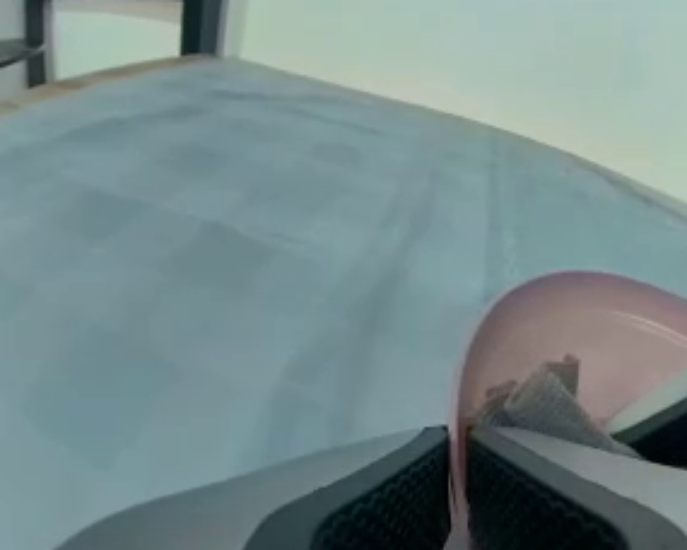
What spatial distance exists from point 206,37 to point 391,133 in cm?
84.7

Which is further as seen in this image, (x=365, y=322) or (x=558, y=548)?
(x=365, y=322)

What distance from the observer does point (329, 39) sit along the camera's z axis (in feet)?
2.925

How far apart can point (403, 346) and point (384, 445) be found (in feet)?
0.260

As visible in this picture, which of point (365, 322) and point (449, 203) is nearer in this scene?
point (365, 322)

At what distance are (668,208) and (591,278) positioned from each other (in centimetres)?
48.5

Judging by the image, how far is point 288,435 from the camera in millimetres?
137

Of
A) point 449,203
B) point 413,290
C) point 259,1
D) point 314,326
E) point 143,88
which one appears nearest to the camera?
point 314,326

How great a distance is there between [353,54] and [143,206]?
85.3 cm

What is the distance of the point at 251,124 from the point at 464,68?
666 millimetres

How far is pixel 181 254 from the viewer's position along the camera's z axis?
0.688 feet

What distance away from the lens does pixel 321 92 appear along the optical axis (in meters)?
0.564

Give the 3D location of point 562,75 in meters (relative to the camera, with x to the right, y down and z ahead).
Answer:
(0.516, -0.500, 0.705)

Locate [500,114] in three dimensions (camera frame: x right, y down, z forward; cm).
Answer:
(38.9, -42.1, 82.5)

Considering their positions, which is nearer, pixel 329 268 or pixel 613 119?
pixel 329 268

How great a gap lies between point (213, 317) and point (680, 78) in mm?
1086

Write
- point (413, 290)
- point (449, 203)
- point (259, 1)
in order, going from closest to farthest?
point (413, 290), point (449, 203), point (259, 1)

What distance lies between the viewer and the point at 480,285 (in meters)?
0.219

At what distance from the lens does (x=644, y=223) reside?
0.358m

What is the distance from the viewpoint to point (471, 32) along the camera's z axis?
0.741 m

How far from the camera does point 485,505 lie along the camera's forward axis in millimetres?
90

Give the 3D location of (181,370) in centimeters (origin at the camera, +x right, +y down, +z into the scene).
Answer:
(-6.8, 3.9, 15.3)

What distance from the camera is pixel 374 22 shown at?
0.820 m
